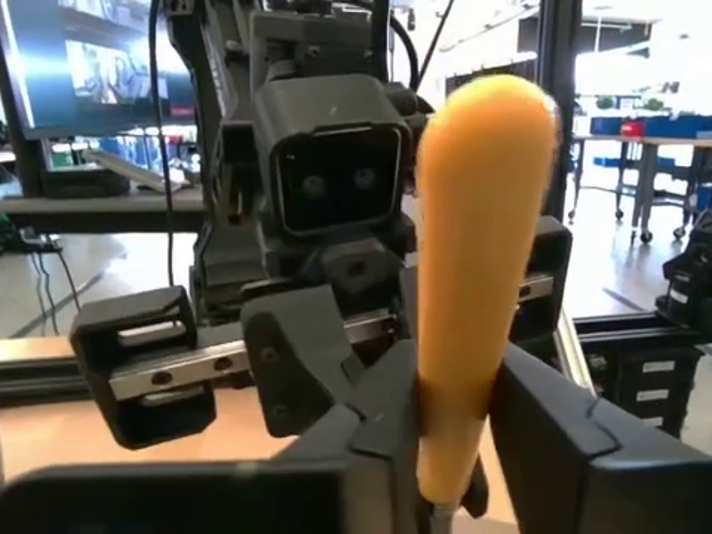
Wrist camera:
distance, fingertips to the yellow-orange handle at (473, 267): 4.7 cm
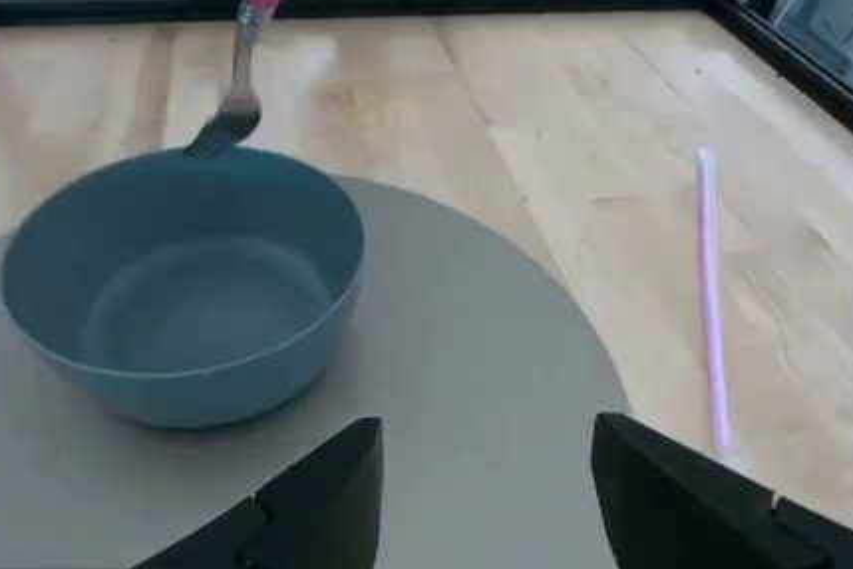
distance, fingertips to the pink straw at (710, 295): 32.4 cm
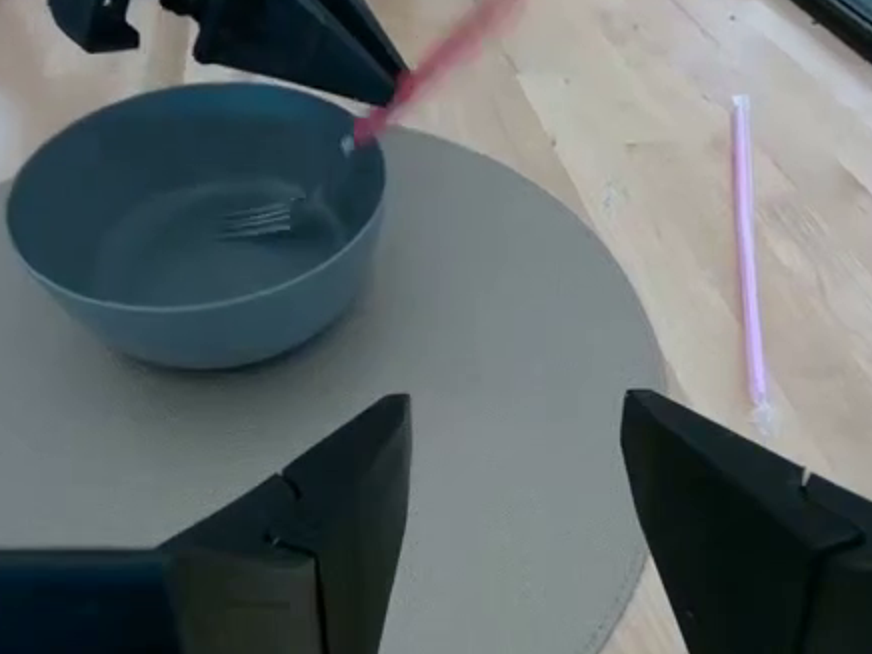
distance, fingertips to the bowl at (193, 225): 29.4 cm
